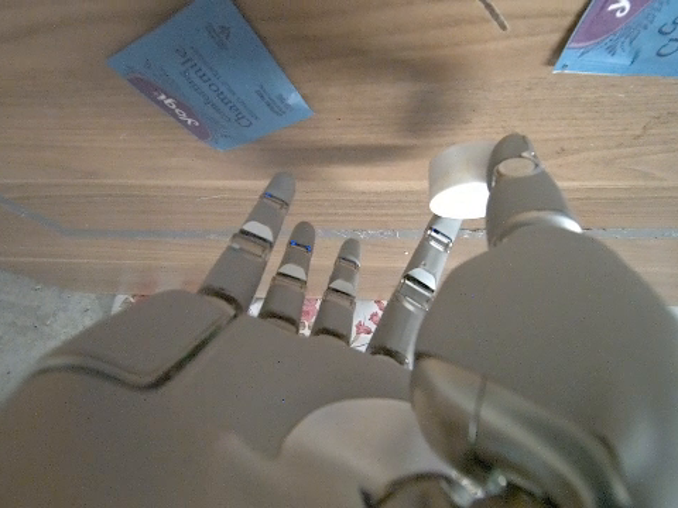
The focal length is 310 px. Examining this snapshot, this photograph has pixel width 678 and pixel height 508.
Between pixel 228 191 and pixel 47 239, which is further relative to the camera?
pixel 47 239

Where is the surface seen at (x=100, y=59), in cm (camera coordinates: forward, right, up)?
(15.8, -11.1, 8.4)

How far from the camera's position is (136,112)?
187 millimetres

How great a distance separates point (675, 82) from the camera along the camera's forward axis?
0.141 metres

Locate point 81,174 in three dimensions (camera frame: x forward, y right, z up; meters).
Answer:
(0.248, -0.190, 0.054)

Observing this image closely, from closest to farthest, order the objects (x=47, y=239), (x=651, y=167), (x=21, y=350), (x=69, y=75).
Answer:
(x=69, y=75) → (x=651, y=167) → (x=47, y=239) → (x=21, y=350)

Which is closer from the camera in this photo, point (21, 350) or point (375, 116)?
point (375, 116)

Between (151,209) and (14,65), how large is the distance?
133 millimetres

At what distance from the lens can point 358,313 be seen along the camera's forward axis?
1.784 feet

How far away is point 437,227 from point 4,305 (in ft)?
2.146

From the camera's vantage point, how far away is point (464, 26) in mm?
129

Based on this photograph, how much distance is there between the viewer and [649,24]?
11.7 centimetres

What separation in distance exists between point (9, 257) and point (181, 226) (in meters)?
0.293

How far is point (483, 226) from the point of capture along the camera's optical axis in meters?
0.279

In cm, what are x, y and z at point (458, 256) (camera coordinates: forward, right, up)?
(34.3, 13.4, -0.3)

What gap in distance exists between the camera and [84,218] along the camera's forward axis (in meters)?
0.314

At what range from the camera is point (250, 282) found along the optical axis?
4.58 inches

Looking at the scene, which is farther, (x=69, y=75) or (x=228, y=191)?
(x=228, y=191)

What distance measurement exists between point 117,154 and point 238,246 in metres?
0.155

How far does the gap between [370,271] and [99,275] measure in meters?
0.404

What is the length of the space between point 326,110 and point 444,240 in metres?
0.091

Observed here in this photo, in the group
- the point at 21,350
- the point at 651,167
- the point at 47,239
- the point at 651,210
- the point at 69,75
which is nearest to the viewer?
the point at 69,75

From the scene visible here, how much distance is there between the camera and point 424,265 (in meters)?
0.143
